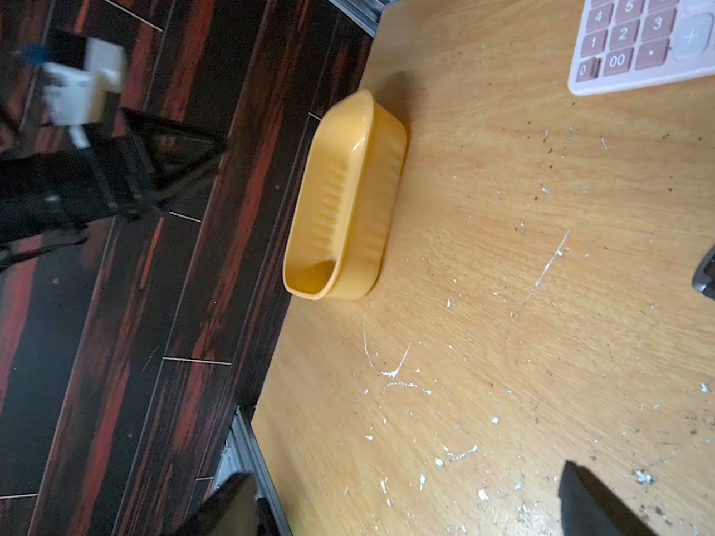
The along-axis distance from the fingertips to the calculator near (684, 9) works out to 21.6 centimetres.
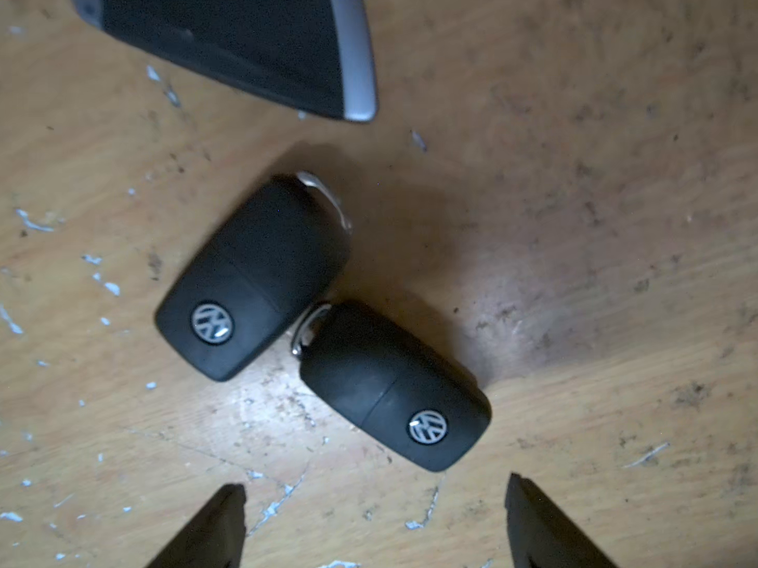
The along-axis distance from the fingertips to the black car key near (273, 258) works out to 3.1 centimetres.
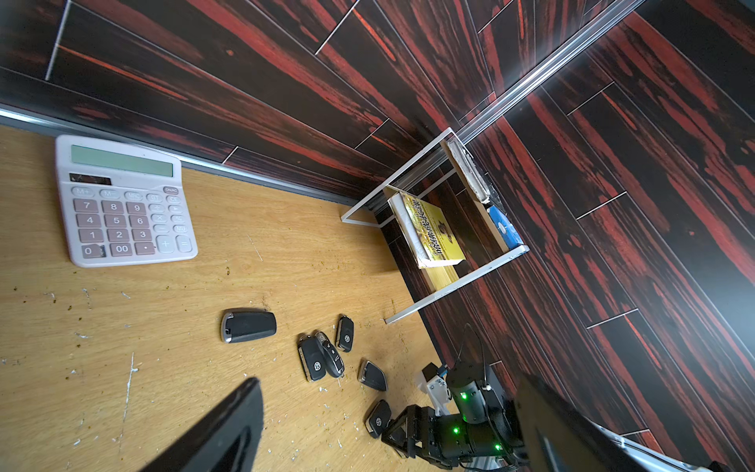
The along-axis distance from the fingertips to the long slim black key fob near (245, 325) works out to 22.2 centimetres.
